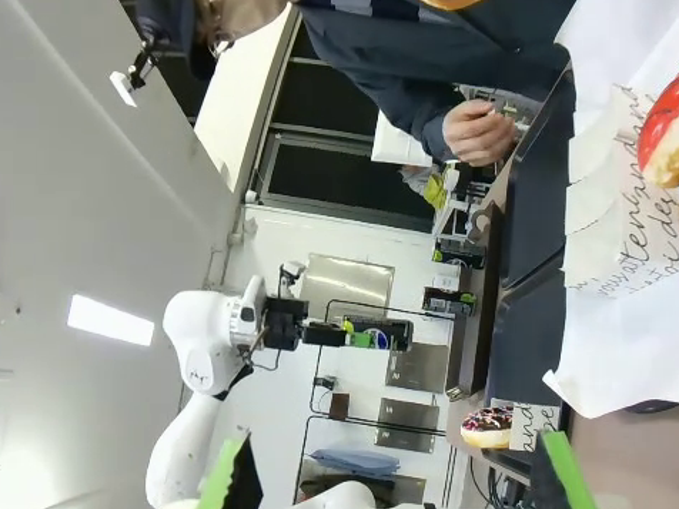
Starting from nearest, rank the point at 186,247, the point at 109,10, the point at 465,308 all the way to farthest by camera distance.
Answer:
the point at 465,308, the point at 109,10, the point at 186,247

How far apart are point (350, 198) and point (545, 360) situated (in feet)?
13.965

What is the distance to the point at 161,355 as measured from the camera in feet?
12.203

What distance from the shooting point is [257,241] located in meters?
4.828

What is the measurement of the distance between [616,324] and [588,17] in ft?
1.111

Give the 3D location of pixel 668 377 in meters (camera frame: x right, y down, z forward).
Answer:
(0.215, 0.077, 0.284)

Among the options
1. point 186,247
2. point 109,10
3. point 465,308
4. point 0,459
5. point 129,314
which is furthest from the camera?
point 186,247

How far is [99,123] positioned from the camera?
8.865ft

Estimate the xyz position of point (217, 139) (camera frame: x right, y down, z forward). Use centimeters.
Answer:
(-106.7, -101.3, 436.2)

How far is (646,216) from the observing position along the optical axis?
12.79 inches

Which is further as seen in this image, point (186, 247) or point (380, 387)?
point (380, 387)

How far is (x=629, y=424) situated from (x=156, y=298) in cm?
358.8

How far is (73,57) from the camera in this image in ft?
7.638

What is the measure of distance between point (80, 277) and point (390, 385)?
325.2 centimetres

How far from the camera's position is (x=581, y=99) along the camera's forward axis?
1.650 ft

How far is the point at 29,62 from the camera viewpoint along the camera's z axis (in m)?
2.061

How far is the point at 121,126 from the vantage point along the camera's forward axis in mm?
2876

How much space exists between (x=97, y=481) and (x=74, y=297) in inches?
49.62

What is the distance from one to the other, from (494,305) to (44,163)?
235.6cm

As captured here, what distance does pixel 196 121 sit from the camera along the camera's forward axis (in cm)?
437.0

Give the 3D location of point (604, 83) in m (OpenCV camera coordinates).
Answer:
(0.270, -0.184, 0.469)

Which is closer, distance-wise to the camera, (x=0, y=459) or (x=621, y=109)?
(x=621, y=109)

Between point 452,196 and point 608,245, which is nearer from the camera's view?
point 608,245
